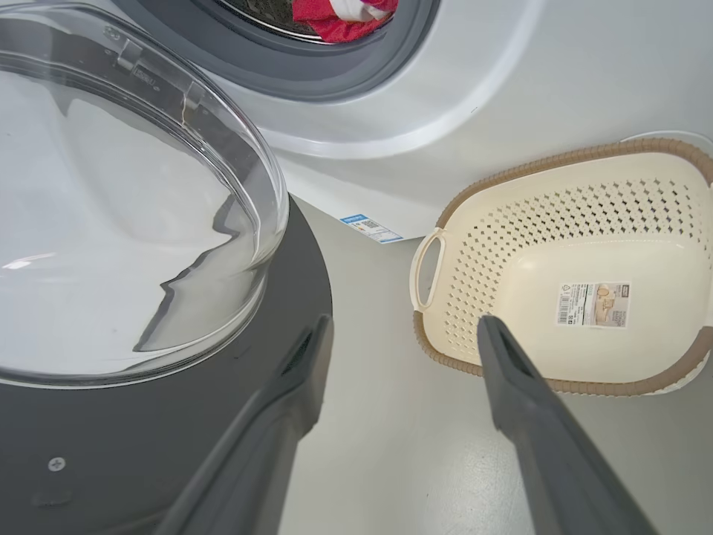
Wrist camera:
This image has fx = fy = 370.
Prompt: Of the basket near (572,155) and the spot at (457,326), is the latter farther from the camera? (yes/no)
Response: Yes.

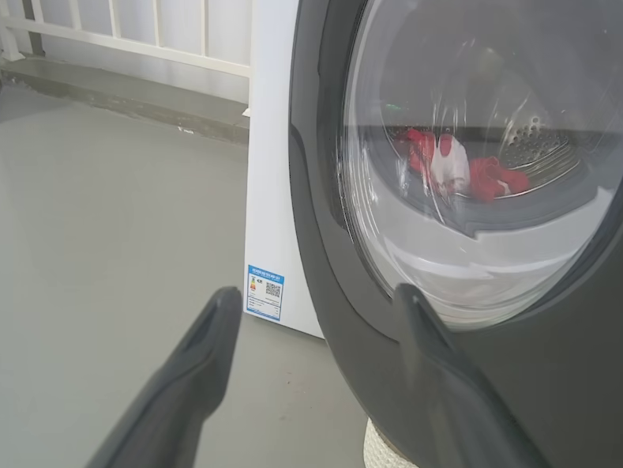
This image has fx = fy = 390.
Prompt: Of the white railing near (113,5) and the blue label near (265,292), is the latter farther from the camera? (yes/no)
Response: No.

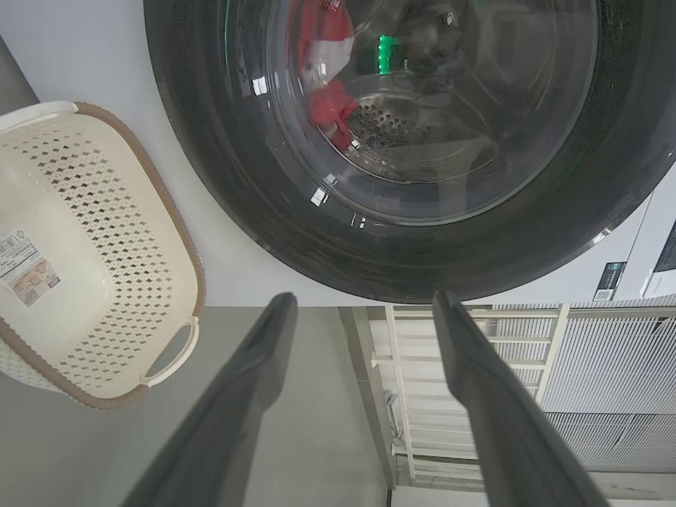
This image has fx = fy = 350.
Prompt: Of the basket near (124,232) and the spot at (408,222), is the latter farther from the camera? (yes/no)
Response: No.

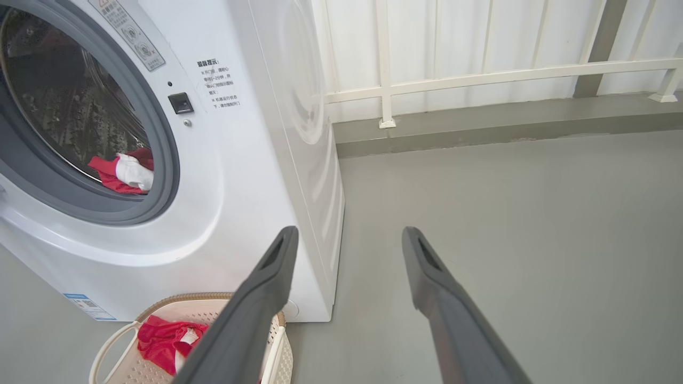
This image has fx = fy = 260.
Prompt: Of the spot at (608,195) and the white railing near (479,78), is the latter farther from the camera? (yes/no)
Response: Yes.

